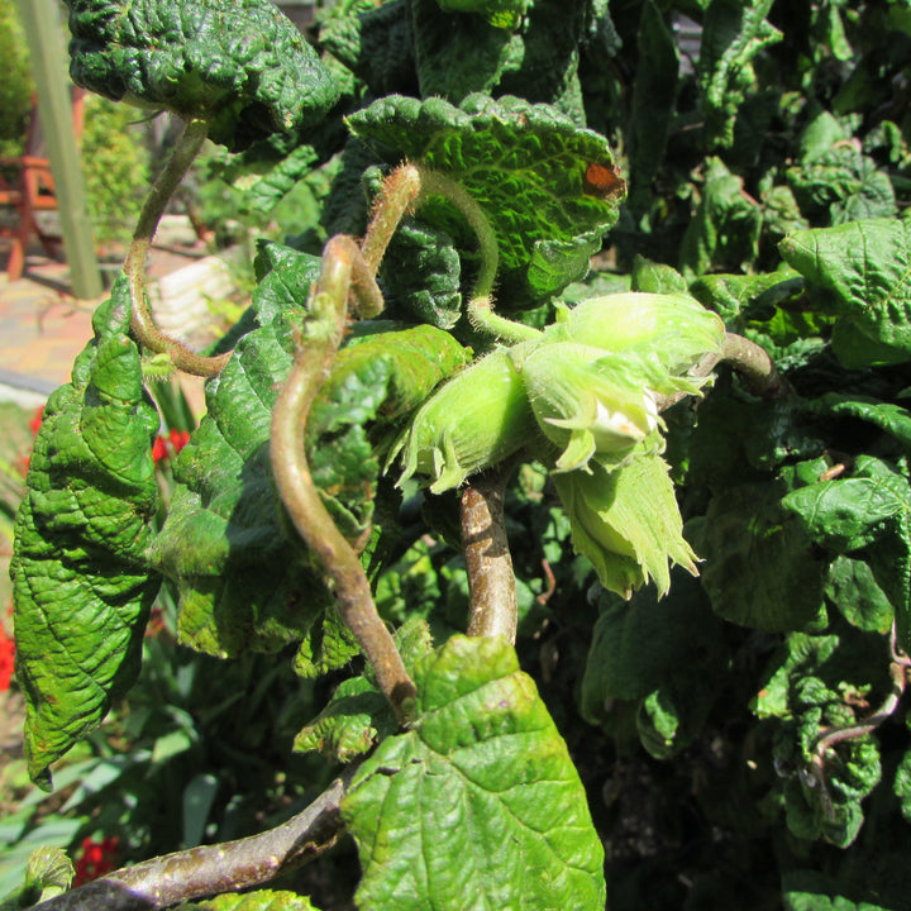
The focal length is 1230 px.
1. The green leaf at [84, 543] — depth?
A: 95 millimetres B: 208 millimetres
B
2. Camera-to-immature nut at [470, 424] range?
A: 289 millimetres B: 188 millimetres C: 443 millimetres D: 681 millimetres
B
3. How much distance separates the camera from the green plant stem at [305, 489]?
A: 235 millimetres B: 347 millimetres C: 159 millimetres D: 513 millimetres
C
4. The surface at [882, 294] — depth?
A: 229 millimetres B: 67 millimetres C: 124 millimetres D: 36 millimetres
A
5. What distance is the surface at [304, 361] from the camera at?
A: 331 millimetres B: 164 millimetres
B
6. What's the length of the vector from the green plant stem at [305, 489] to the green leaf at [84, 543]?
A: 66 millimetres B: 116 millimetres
A
